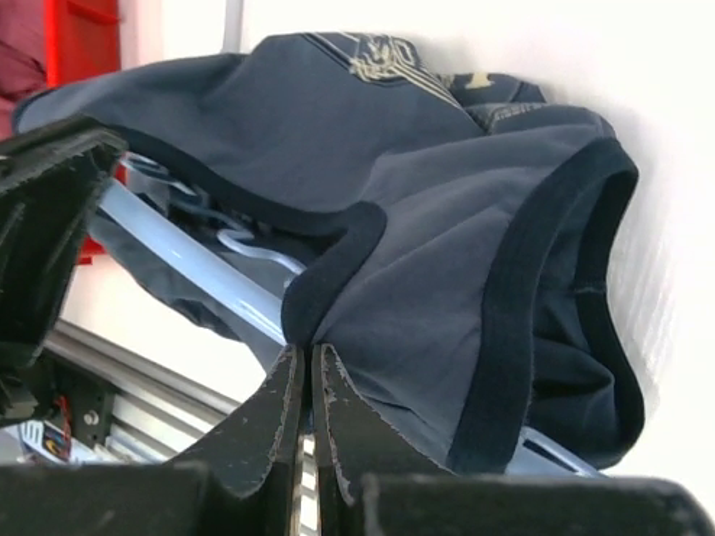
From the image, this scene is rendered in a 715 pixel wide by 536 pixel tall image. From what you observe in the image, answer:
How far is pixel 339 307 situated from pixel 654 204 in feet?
0.717

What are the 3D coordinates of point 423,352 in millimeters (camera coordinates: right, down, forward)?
(20, 25, 171)

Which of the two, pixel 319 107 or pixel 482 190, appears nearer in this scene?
pixel 482 190

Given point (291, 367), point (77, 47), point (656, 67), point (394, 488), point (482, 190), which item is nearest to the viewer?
point (394, 488)

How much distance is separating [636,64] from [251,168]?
0.208 m

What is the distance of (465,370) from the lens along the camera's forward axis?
176mm

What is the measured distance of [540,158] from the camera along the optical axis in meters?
0.257

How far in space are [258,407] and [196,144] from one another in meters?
0.209

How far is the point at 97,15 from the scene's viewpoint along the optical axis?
46.3 centimetres

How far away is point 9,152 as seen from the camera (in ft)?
0.566

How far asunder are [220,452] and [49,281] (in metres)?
0.147

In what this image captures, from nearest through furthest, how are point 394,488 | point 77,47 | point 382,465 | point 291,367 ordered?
1. point 394,488
2. point 382,465
3. point 291,367
4. point 77,47

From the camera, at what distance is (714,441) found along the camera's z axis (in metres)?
0.295

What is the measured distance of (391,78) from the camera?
32.9cm

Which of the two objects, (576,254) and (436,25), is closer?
(576,254)

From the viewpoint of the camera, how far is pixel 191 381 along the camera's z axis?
0.476m

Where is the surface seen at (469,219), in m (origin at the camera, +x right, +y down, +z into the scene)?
(0.040, -0.017, 0.205)

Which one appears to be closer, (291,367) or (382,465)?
(382,465)

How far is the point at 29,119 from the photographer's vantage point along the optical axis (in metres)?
0.241

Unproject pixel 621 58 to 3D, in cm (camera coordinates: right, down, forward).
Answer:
(13.9, -11.0, 30.6)

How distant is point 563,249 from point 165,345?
34.1 centimetres

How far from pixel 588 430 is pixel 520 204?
13.5cm

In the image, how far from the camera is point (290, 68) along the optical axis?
340 millimetres
